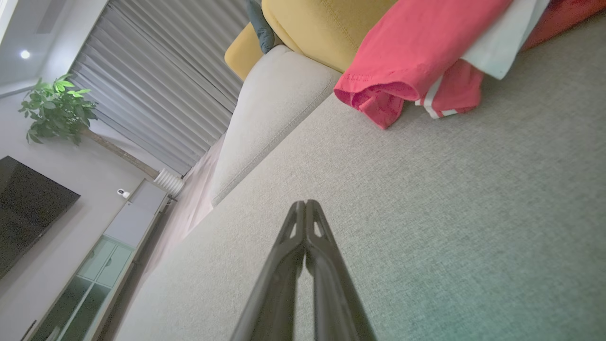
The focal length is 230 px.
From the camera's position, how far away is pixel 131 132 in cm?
369.0

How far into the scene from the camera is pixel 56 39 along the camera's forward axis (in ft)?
9.297

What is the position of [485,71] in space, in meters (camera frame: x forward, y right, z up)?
(0.149, 0.120, 0.078)

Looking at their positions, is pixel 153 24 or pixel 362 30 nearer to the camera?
pixel 362 30

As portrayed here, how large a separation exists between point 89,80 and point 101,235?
2.536 metres

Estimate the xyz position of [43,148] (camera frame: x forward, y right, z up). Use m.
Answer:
(2.489, -2.929, 0.468)

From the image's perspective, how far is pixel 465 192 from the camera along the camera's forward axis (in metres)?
0.146

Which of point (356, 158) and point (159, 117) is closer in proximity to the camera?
point (356, 158)

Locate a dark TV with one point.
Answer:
[23, 208]

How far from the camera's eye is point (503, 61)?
0.144m

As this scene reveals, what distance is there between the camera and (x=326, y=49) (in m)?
0.627

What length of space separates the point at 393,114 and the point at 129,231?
9.543 ft

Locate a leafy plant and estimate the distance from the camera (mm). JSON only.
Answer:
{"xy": [57, 109], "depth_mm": 2538}

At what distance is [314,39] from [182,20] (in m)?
3.291

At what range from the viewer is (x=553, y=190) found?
4.60 inches

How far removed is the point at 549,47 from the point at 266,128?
589mm

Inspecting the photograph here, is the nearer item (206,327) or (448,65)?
(448,65)

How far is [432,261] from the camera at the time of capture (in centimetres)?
13.9

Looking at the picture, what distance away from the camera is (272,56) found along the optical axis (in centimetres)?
177.1
